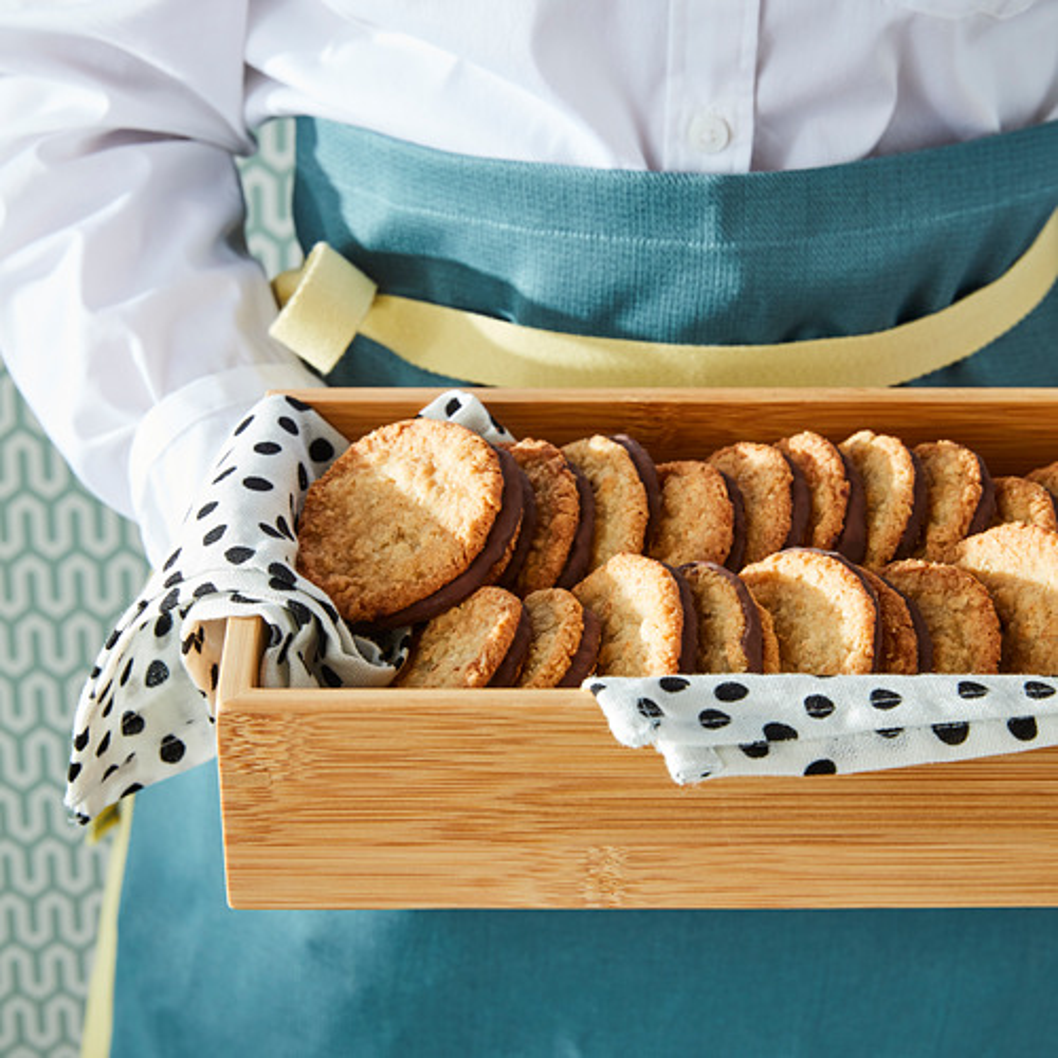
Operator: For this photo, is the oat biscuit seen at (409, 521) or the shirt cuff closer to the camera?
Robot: Should be the oat biscuit.
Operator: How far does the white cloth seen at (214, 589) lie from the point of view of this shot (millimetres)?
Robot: 588 mm.
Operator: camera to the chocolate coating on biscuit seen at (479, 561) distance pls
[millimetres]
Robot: 629 mm from the camera.
